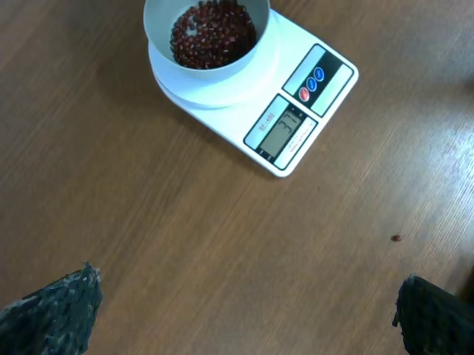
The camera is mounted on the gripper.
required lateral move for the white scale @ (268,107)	Right
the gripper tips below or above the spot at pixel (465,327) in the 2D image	Above
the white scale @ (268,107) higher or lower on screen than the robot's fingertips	Higher
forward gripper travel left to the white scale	277mm
